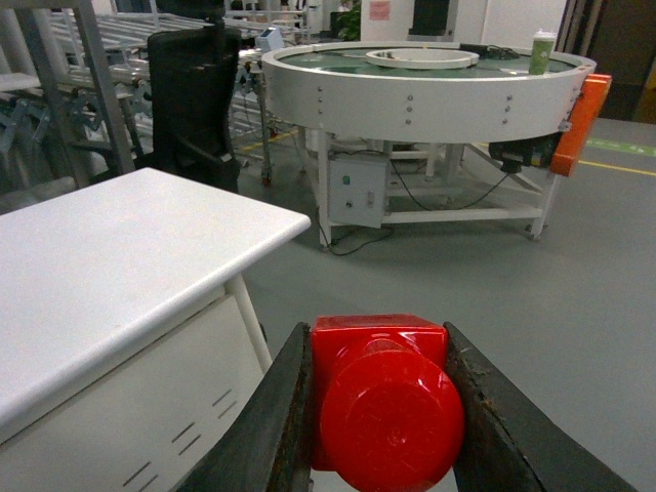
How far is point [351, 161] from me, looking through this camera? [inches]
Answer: Depth: 71.8 in.
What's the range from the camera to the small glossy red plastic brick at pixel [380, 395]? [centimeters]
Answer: Somewhere near 7.4 cm.
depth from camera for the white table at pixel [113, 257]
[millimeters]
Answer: Somewhere near 636 mm.
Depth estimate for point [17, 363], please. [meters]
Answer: That's 0.451 m.
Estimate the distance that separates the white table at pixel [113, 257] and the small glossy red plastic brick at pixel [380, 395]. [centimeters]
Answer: Approximately 66.1 cm.
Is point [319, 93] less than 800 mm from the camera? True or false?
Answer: false
